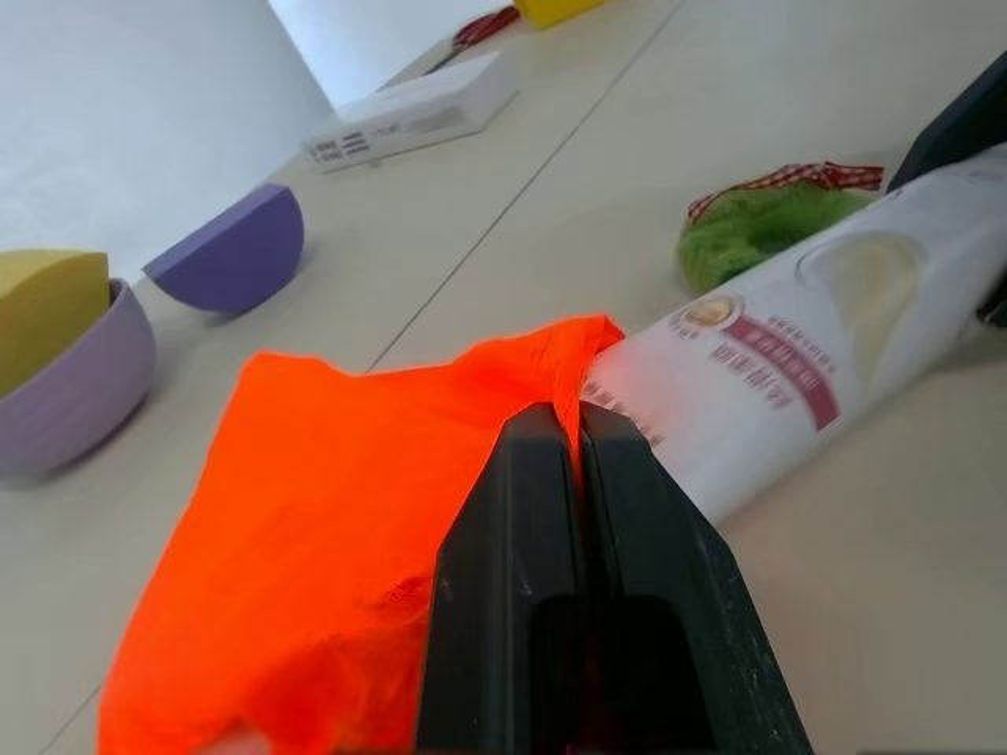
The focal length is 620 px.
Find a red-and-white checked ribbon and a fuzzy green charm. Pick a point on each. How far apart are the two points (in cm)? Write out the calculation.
Red-and-white checked ribbon: pixel (823, 173), depth ≈ 20.0 cm
Fuzzy green charm: pixel (749, 224), depth ≈ 20.7 cm
Difference across the image ≈ 2.7 cm
Depth difference = 20.7 - 20.0 = 0.7 cm
Straight-line distance = sqrt(difference across the image^2 + depth difference^2) = sqrt(2.7^2 + 0.7^2) = 2.8 cm
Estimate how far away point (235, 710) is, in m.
0.146
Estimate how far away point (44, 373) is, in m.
0.313
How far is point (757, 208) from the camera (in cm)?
20.7
